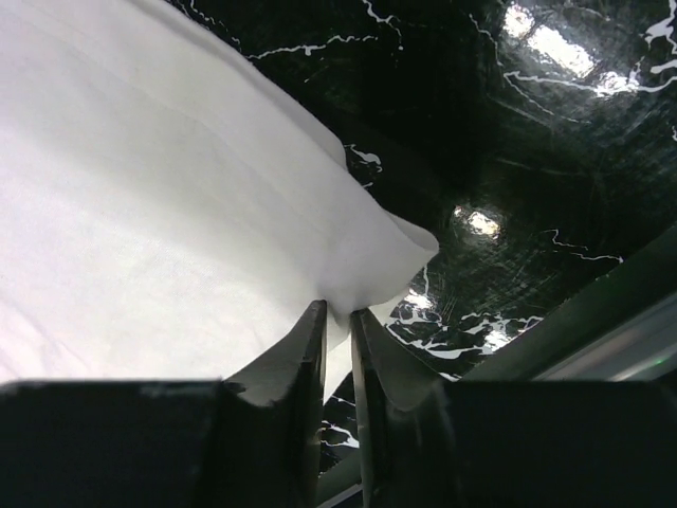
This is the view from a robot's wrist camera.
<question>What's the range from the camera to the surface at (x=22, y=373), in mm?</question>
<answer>Roughly 247 mm from the viewpoint.</answer>
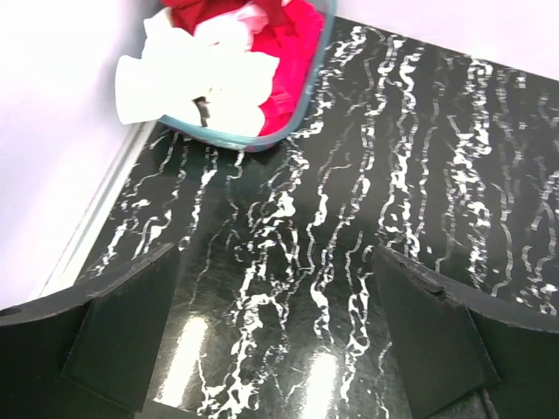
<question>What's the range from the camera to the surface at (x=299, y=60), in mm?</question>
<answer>Roughly 542 mm from the viewpoint.</answer>
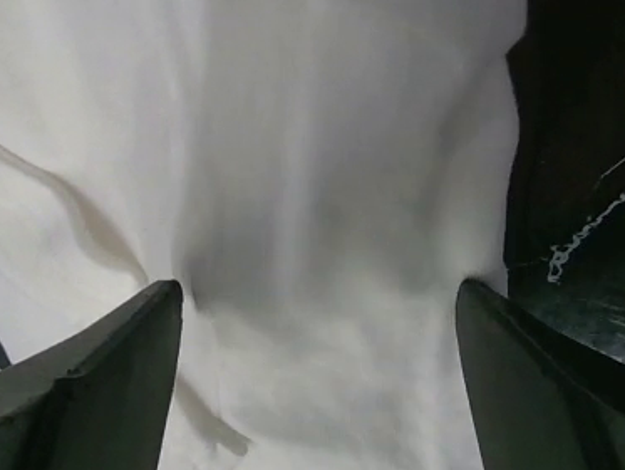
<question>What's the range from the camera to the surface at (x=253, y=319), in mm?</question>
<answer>Roughly 171 mm from the viewpoint.</answer>
